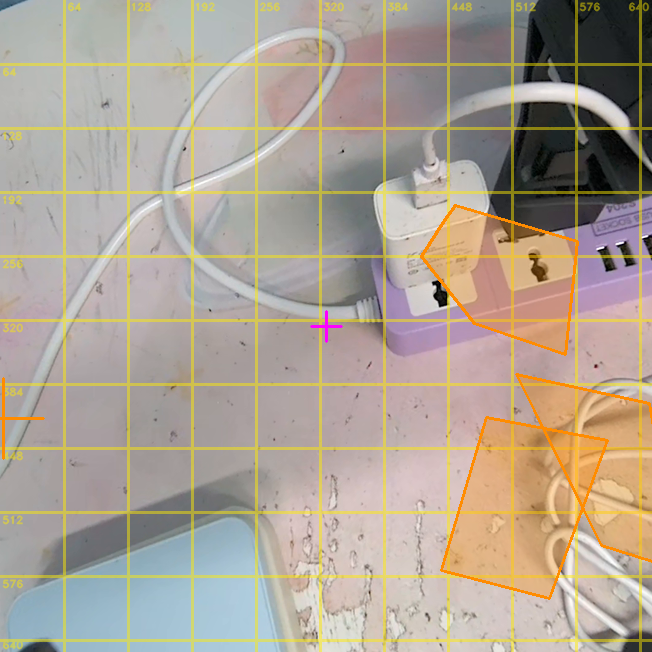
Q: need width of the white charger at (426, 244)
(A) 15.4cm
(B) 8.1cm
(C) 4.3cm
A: C
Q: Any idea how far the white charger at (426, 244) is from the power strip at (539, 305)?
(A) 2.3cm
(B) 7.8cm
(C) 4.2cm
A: B
